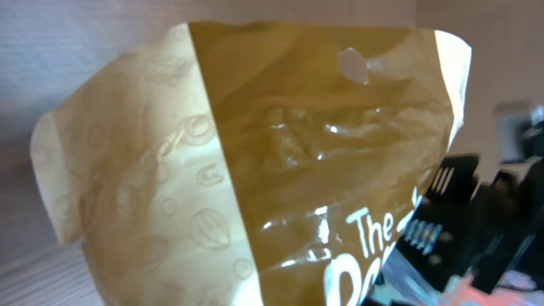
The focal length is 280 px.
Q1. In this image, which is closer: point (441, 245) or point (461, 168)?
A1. Looks like point (441, 245).

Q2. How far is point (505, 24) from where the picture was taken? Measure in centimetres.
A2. That's 67.4 centimeters.

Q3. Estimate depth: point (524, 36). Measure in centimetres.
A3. It's 65.7 centimeters away.

